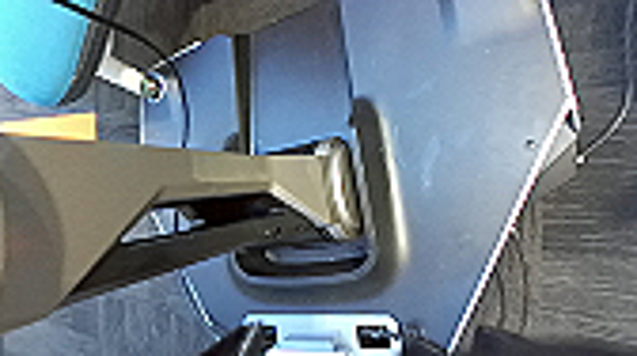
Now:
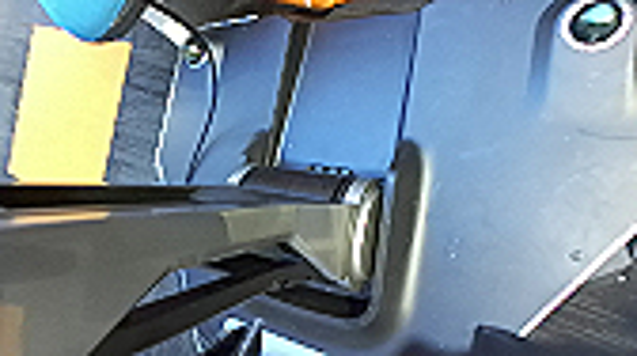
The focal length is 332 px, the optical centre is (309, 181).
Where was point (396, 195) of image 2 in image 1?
[361, 144]
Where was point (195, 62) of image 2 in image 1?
[156, 96]
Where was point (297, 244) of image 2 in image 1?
[277, 191]
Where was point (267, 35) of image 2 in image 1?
[213, 55]
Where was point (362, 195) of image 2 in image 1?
[329, 149]
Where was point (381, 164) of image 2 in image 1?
[344, 130]
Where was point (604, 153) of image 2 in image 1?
[520, 53]
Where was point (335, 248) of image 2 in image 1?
[316, 194]
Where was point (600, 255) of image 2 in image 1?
[547, 137]
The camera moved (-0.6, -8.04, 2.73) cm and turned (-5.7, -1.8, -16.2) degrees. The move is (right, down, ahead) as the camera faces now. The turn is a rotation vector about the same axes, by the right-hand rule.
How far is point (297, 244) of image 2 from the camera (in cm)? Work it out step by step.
Same point in image 1: (277, 191)
Lens distortion: small
Without the rotation = (277, 191) rotated by (5.7, 1.8, 16.2) degrees = (290, 151)
Shift in y = 151 - 244 = -93 px
Pixels from centre = 151 - 181 = -30 px
Depth = (focal length × move down - pixels from centre × move ahead) / shift = (332 × (-8.04) - (-30) × 2.73) / (-93) = (-2669.28 - (-81.9)) / (-93) = -2587.38 / (-93) = 27.8 cm
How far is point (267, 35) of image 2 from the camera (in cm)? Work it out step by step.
Same point in image 1: (213, 55)
Lens distortion: small
Without the rotation = (213, 55) rotated by (5.7, 1.8, 16.2) degrees = (265, -5)
Shift in y = -5 - 35 = -40 px
Pixels from centre = -5 - 181 = -186 px
Depth = (focal length × move down - pixels from centre × move ahead) / shift = (332 × (-8.04) - (-186) × 2.73) / (-40) = (-2669.28 - (-507.78)) / (-40) = -2161.5 / (-40) = 54.0 cm
